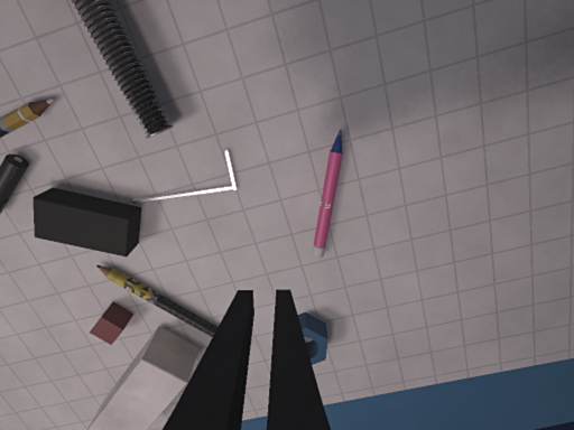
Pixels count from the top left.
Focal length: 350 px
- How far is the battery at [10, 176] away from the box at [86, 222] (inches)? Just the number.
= 2.4
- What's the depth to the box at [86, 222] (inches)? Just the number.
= 9.9
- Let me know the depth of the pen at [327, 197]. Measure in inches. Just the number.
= 10.0
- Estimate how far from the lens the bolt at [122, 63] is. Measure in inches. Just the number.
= 8.3
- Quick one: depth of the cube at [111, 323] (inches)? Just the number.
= 11.4
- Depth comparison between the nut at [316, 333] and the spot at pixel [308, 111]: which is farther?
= nut at [316, 333]
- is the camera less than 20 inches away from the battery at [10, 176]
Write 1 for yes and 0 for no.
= 1
